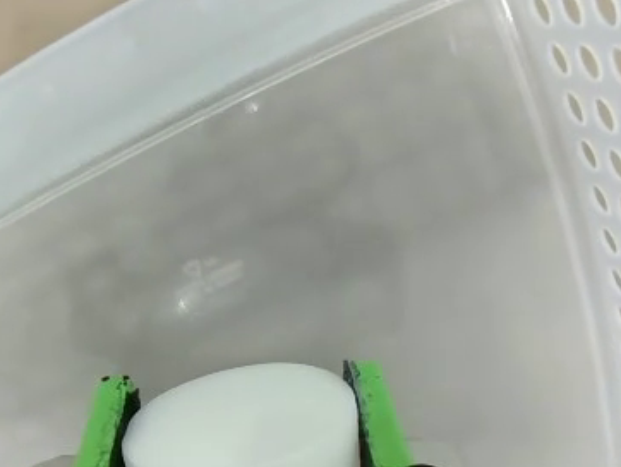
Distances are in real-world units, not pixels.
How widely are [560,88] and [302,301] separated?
0.083 metres

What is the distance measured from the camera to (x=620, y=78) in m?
0.114

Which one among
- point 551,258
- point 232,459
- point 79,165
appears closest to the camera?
point 232,459

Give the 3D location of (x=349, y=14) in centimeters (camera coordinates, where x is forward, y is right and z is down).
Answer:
(13.4, 0.9, -4.9)

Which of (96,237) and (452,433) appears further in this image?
(452,433)

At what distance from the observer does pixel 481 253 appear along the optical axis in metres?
0.160

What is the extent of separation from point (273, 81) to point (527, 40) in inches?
2.47

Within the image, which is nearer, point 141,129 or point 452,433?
point 141,129

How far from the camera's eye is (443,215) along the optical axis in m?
0.155

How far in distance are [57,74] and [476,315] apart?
0.132 meters

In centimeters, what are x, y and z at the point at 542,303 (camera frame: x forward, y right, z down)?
(16.8, 6.6, 1.9)

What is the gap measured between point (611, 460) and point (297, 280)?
0.136 meters

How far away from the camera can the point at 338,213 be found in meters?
0.151

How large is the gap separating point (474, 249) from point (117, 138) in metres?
0.093

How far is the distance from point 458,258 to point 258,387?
6.2 cm

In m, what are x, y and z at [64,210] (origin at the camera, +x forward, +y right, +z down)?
(0.141, -0.058, -0.006)

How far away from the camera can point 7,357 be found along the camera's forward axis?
0.490ft

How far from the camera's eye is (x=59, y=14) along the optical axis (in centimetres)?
12.7

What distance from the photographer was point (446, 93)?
145 mm

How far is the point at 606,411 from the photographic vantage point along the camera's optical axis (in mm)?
184

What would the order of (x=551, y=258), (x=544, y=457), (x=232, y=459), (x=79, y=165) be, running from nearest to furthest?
(x=232, y=459) < (x=79, y=165) < (x=551, y=258) < (x=544, y=457)

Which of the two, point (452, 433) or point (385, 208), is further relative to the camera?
point (452, 433)

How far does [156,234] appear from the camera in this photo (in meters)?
0.146
